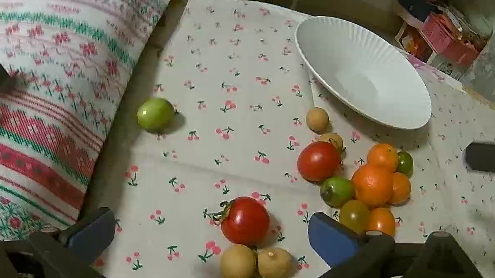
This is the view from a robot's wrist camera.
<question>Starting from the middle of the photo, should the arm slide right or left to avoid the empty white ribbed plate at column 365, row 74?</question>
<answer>left</answer>
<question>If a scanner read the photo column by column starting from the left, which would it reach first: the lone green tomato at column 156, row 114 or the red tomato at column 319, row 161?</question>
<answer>the lone green tomato</answer>
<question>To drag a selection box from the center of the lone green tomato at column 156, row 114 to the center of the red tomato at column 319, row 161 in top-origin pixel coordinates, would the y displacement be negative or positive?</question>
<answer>positive</answer>
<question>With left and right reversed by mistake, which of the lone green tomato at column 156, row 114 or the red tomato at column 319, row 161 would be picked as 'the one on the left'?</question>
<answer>the red tomato</answer>
